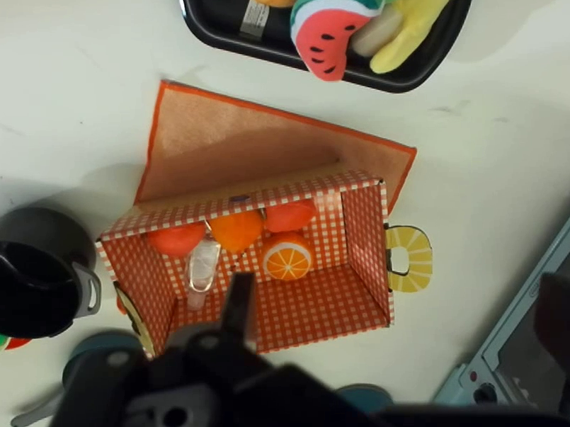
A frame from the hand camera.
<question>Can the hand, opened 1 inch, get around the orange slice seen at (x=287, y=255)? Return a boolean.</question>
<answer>False</answer>
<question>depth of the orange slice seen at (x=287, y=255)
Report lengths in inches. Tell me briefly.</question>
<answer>In camera coordinates, the orange slice seen at (x=287, y=255) has a depth of 21.7 inches.</answer>
